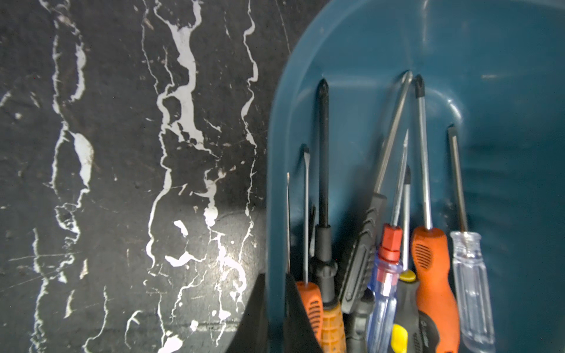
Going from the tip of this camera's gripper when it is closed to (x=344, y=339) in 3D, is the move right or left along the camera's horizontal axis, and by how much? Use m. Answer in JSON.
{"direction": "right", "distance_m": 0.040}

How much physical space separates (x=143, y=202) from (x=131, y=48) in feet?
0.261

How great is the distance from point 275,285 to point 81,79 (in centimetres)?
13.6

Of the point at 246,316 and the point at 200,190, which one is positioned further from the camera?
the point at 200,190

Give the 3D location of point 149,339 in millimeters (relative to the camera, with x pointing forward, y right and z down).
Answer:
(133, -86, 105)

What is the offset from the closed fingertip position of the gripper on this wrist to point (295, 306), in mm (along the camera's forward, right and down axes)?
(-24, 6, -5)

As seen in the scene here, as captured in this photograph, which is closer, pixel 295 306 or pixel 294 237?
pixel 295 306

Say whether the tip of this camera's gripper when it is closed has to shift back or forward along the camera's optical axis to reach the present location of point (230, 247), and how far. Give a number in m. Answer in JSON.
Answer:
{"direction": "forward", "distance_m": 0.037}

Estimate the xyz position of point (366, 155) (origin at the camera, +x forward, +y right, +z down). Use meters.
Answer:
(0.127, 0.057, -0.010)

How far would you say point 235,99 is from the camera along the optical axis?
0.388 feet

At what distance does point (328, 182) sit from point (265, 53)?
8.1 centimetres

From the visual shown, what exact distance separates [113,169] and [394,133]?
0.170 m

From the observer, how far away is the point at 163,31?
4.19 inches

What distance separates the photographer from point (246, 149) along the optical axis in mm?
124

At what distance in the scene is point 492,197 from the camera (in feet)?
0.403

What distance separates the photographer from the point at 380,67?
116 millimetres

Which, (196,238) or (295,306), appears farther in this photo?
(196,238)

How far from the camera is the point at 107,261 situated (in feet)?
0.394

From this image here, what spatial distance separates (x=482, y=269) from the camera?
12.3cm

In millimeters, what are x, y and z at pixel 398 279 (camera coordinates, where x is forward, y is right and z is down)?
(127, 78, 64)

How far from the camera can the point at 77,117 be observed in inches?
4.17

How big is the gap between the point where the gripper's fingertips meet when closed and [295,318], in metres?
0.029

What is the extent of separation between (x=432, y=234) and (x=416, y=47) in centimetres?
10.5

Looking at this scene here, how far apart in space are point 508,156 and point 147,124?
211 millimetres

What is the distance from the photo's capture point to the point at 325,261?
113 mm
